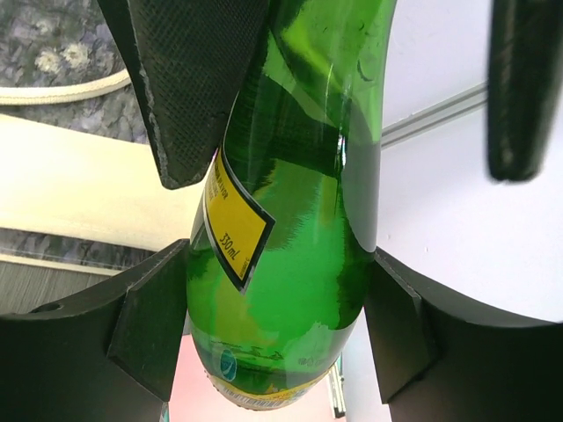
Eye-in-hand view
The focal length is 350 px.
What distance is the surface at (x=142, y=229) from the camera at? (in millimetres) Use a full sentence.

The distance from the camera to the surface at (x=142, y=229) is 278 mm.

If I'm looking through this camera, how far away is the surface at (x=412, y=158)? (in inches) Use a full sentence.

Relative to the camera, the surface at (x=412, y=158) sits at a depth of 25.9 in.

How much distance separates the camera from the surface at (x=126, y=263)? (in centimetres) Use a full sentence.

In this image, the depth of the surface at (x=126, y=263) is roughly 34.5 cm.

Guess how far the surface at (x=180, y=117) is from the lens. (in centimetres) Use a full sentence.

The camera is separated from the surface at (x=180, y=117) by 8.6 cm.

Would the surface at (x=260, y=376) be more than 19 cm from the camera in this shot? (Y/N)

N.

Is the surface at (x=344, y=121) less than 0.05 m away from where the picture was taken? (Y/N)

N.

